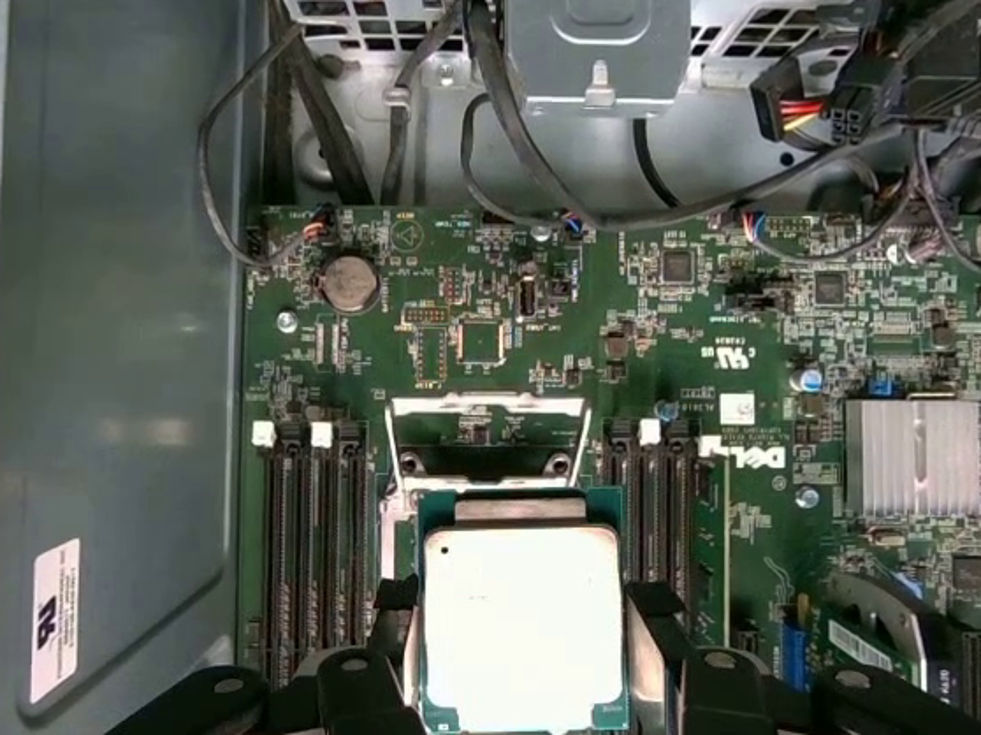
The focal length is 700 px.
[request] How wide is the finned heat sink seen at [913, 459], for grasping purposes? Measure in centimeters. Round it. Just the number.
[reply] 5
[request] The cpu cover seen at [486, 405] — depth? Measure in centimeters. Round it. Just the number.
[reply] 26
[request] depth of the finned heat sink seen at [913, 459]
Measure in centimeters. Round it. Just the number.
[reply] 25
